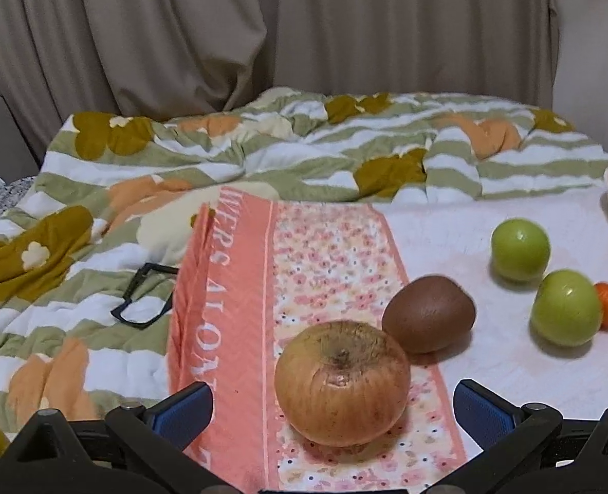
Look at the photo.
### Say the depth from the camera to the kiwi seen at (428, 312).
9.1 inches.

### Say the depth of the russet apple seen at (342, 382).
6.7 inches.

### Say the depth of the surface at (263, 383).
9.7 inches.

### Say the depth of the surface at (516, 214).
14.1 inches.

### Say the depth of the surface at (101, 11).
39.6 inches.

